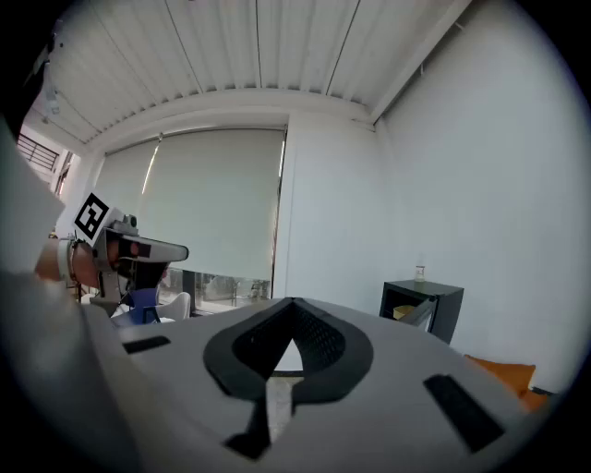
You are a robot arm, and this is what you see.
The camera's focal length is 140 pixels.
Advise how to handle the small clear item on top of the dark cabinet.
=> Grip it gently around its sides and keep it upright, as it may be fragile.
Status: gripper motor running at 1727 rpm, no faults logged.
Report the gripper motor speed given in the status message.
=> 1727 rpm
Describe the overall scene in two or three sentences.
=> This is a fisheye view of a bright room with white walls, a ribbed white ceiling and large windows covered by pale blinds. A dark gripper fills the lower middle, and on the left a person's hand holds a device with a black-and-white square marker. A small dark cabinet with its door open stands on the right, near something orange.
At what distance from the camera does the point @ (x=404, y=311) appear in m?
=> The point @ (x=404, y=311) sits 0.650 metres from the camera.
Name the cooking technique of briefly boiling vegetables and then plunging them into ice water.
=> Blanching
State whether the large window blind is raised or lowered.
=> Mostly lowered
